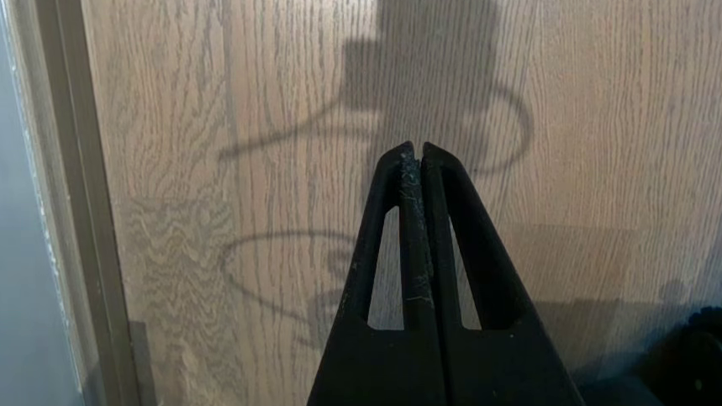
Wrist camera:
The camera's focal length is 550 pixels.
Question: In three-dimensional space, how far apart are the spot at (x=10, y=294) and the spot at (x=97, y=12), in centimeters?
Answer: Approx. 23.4 centimetres

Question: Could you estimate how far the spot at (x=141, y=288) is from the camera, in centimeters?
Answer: Approx. 56.6 centimetres

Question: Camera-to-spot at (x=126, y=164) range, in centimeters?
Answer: Approx. 50.9 centimetres

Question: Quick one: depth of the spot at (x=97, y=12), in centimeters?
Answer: Approx. 45.3 centimetres

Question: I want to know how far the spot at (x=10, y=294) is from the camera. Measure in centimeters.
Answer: Approx. 42.1 centimetres

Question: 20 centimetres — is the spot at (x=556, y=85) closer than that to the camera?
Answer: Nope

